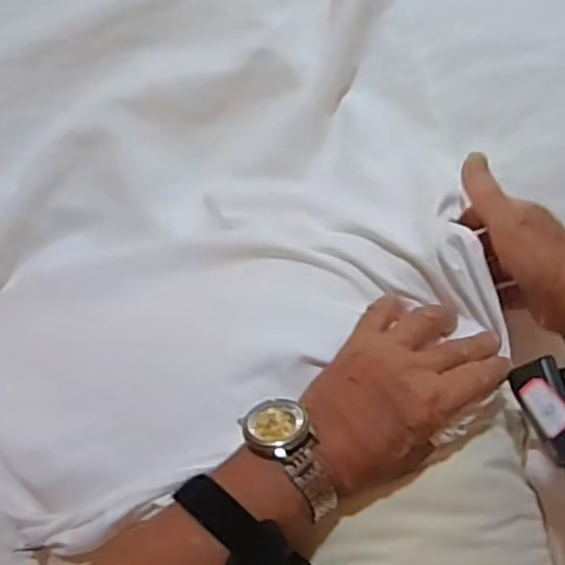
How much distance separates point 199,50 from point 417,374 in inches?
14.16

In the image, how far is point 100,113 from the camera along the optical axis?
2.108 feet

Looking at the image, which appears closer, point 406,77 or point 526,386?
point 526,386

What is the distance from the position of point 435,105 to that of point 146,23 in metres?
0.265

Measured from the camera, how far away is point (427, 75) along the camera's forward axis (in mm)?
580

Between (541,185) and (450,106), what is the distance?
0.339 feet

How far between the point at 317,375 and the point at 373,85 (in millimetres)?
266

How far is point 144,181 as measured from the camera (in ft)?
2.060

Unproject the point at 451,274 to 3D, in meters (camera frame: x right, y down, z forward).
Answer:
(0.123, -0.006, 0.483)

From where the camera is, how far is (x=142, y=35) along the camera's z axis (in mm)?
642

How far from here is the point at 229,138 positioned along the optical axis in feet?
1.994

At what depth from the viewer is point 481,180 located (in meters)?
0.489

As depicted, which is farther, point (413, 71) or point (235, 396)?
point (413, 71)

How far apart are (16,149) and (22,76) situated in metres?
0.065

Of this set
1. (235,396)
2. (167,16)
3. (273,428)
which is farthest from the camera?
(167,16)

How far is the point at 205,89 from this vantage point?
61.5 cm

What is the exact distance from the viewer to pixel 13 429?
528 millimetres

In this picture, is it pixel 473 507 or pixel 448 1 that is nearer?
pixel 473 507

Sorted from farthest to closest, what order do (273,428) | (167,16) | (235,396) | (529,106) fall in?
(167,16), (529,106), (235,396), (273,428)

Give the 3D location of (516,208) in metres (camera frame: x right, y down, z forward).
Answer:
(0.168, -0.053, 0.472)

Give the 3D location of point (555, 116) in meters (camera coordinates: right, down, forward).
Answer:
(0.235, -0.143, 0.566)

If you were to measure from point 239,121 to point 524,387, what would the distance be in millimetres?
333

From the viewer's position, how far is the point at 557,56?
0.566 metres
